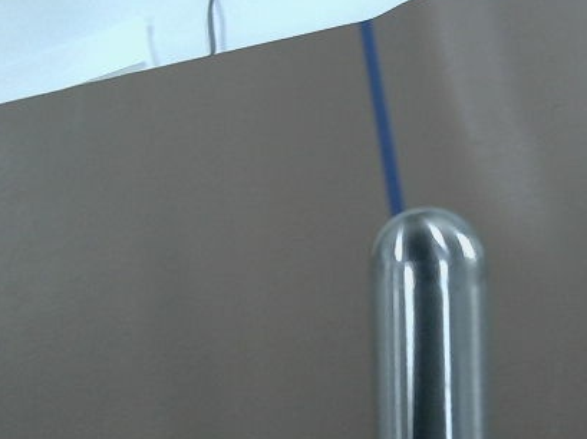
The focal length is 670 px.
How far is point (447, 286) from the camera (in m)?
0.115
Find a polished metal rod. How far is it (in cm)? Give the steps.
Pixel: (428, 356)
Edge pixels: (375, 361), (485, 359)
Size in the image = √((485 - 375)² + (361 - 359)²) = 110 px
Actual size ≈ 1.9 cm
Depth = focal length × actual size / size in the image = 670 × 1.9 / 110 = 11.6 cm
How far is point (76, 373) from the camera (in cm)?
41.9
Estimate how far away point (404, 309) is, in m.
0.114
